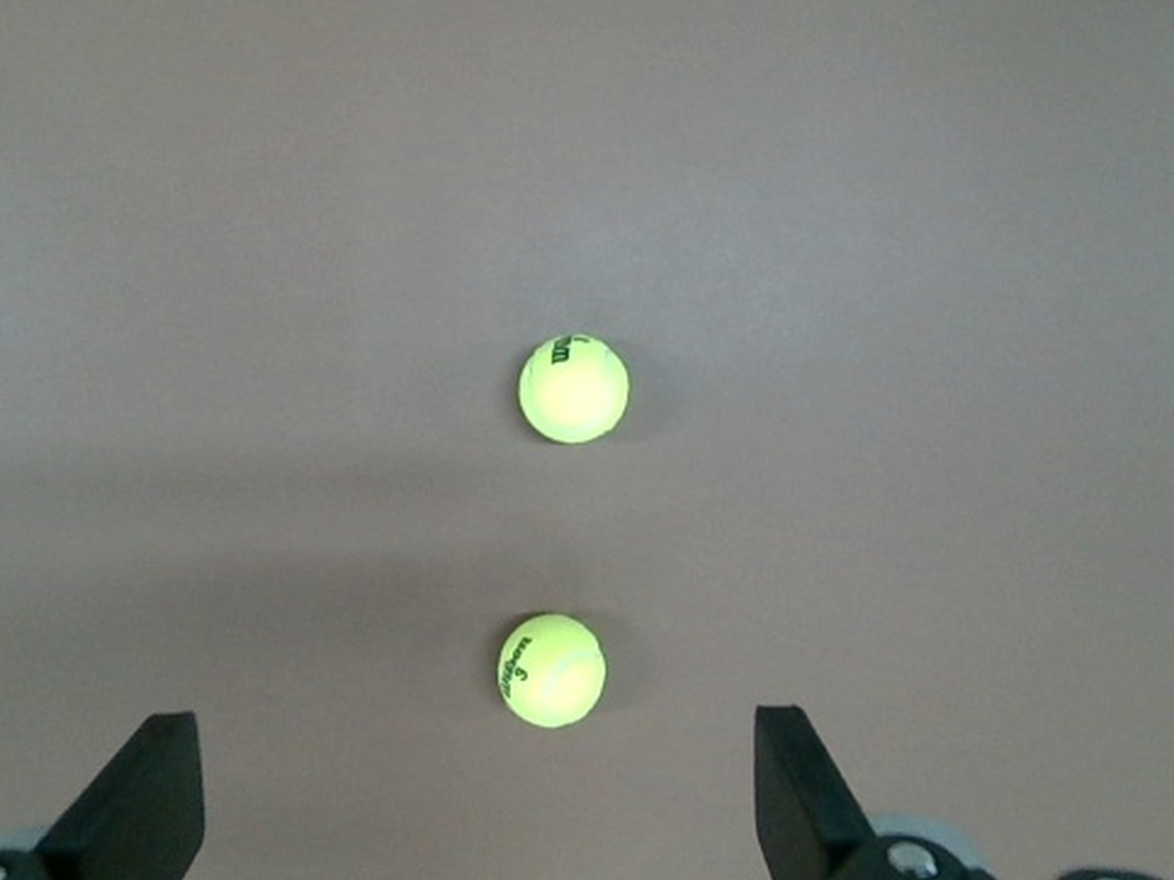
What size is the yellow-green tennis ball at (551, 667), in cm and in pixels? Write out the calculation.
True size ≈ 6.7 cm
Edge pixels: (551, 616), (551, 728)
Apparent size = 728 - 616 = 112 px
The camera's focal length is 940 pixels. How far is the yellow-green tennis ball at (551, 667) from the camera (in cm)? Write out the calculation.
Distance = focal length * true size / apparent size = 940 * 6.7 / 112 = 56.2 cm
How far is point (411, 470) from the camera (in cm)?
62.1
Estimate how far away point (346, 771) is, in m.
0.628
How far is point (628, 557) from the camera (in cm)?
62.6
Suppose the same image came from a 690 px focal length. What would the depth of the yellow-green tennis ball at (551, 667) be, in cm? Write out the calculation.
Distance = focal length * true size / apparent size = 690 * 6.7 / 112 = 41.3 cm
